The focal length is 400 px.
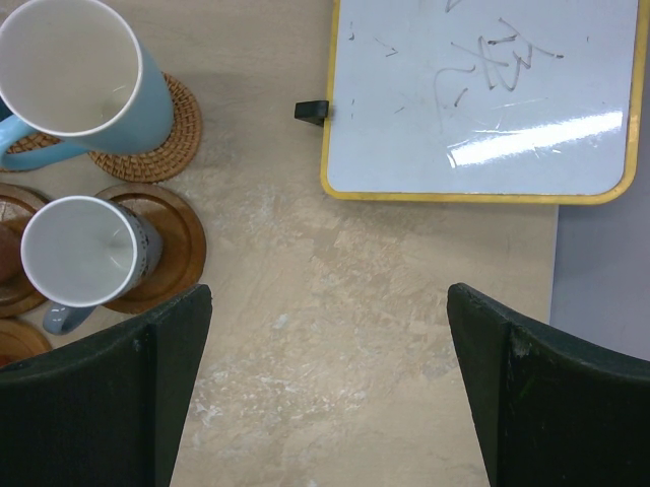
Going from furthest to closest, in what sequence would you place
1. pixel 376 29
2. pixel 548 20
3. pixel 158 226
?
pixel 158 226 > pixel 376 29 > pixel 548 20

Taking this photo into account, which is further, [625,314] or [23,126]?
[625,314]

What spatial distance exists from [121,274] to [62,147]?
0.10 meters

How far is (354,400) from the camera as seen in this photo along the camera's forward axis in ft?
1.17

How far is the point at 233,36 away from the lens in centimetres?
34.4

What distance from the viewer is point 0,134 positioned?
0.23 m

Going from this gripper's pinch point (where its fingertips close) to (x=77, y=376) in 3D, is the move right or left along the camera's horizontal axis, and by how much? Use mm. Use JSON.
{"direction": "left", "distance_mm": 45}

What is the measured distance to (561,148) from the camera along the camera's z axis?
24.7cm

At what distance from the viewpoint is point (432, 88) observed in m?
0.29

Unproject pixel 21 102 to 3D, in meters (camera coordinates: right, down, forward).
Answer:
(-0.182, -0.086, 0.231)

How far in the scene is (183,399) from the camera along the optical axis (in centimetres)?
12.2

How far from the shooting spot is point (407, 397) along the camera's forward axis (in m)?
0.36

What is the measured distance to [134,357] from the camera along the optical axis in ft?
0.30

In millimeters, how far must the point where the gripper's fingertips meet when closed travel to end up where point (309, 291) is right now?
205

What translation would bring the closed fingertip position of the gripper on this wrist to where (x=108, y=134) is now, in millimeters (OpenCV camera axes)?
(-135, -86, 91)

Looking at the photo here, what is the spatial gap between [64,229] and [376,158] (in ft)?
0.73

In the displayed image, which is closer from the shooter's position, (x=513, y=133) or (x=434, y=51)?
(x=513, y=133)

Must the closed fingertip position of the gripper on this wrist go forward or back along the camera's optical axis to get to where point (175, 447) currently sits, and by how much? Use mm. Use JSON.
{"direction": "back", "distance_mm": 33}

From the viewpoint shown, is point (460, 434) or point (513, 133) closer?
point (513, 133)

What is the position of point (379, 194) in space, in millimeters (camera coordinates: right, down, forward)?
(36, -42, 305)

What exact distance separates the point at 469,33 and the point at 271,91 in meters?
0.17

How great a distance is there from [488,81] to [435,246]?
5.75 inches

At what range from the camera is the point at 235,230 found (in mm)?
346

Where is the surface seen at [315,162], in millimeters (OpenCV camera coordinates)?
(-14, -76, 352)

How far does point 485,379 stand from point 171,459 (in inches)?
3.66

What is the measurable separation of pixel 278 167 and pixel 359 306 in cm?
14.2

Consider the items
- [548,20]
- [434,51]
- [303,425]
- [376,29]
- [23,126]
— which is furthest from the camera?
[303,425]
